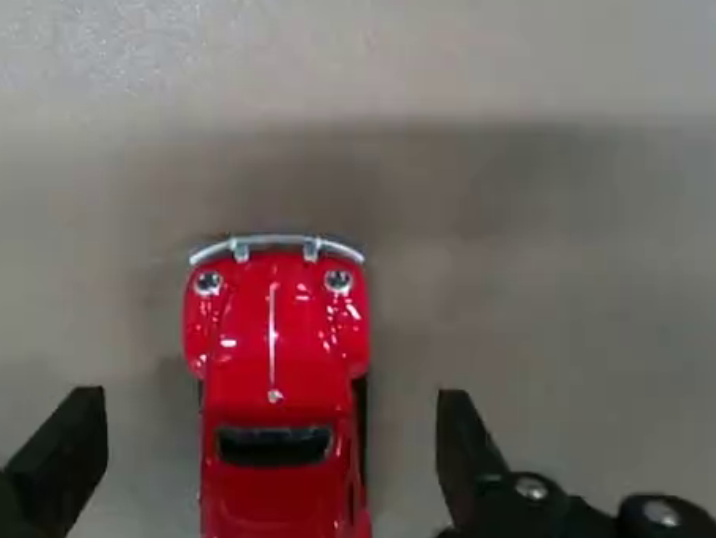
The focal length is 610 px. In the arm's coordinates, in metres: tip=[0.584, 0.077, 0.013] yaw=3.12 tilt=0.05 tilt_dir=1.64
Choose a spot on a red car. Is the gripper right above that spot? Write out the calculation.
Red car: at (275, 403)
Where the gripper would land: (274, 402)
Error right in the image: about 0.001 m
Error up in the image: about 0.011 m
Image right, in the arm's axes = (cos(yaw), sin(yaw)) = (cos(3.12), sin(3.12)) = (-1.000, 0.022)
Image up, in the arm's axes = (-sin(yaw), cos(yaw)) = (-0.022, -1.000)
Move = error right * image right + error up * image up = 0.001 * (-1.000, 0.022) + 0.011 * (-0.022, -1.000) = (-0.001, -0.011) m
Goal = tip + move = (0.584, 0.077) + (-0.001, -0.011) = (0.583, 0.066) m
Distance to move = sqrt((-0.001)^2 + (-0.011)^2) = 0.011 m
Lined up (within 0.02 m)? 0.011 < 0.02, so yes
